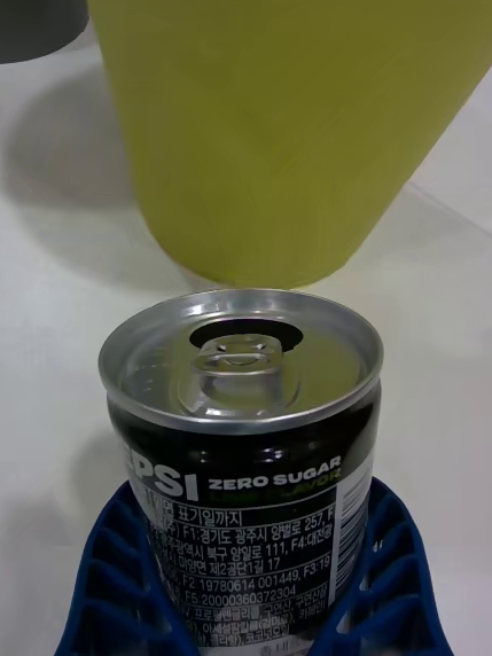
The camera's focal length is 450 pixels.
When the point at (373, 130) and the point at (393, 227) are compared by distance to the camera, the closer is the point at (373, 130).
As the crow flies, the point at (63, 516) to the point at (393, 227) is 26.6 centimeters.
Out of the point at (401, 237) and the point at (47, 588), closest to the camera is the point at (47, 588).
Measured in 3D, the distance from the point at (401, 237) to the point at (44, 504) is 26.7 centimeters.
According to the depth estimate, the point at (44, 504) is 20.2 centimeters from the camera.
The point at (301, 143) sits 16.9 centimeters from the camera.
